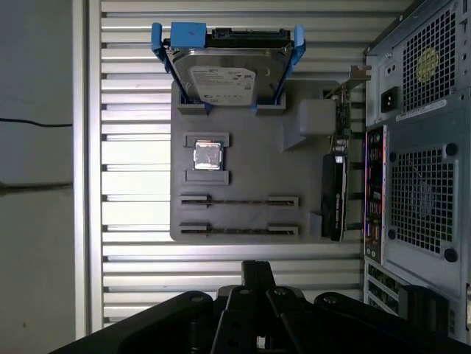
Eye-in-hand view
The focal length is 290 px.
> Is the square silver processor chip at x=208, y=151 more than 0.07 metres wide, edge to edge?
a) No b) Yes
a
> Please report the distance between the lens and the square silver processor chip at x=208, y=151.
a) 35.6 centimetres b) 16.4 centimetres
a
